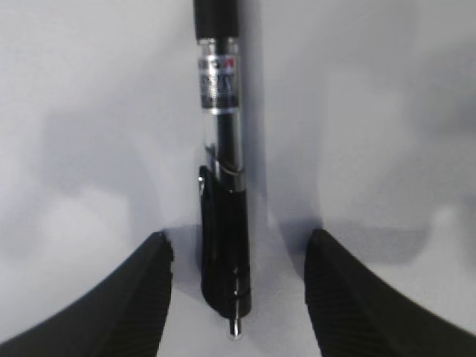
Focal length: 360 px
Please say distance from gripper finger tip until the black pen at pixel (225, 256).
Around 1.2 centimeters to the black pen at pixel (225, 256).
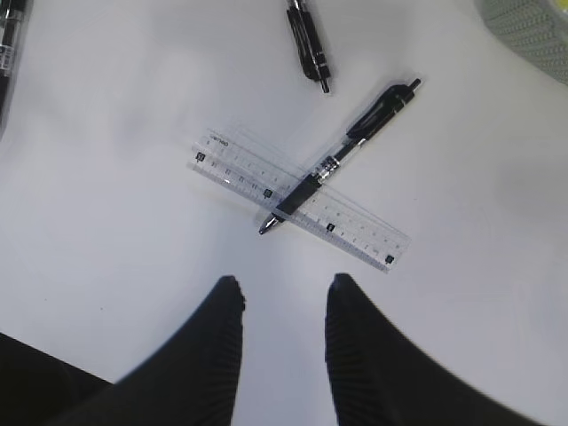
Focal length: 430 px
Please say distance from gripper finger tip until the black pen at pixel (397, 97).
Around 19.9 centimeters to the black pen at pixel (397, 97).
